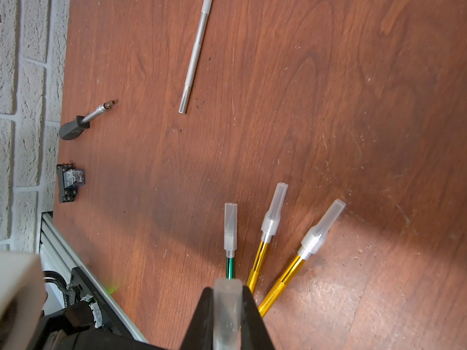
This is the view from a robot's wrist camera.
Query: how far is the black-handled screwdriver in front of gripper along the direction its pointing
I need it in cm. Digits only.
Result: 30.2
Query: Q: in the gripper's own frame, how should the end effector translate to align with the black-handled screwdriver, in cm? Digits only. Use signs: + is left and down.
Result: 27.7, -0.2
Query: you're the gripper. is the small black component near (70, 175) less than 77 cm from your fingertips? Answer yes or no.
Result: yes
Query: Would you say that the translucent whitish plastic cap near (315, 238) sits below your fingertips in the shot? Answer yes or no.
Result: no
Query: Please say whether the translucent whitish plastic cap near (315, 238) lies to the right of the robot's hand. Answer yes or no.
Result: yes
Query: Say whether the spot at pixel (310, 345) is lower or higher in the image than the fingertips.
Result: lower
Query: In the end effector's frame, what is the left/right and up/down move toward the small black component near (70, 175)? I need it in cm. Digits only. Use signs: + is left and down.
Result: 28.5, 6.9
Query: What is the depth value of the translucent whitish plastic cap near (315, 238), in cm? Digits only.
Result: 14.8
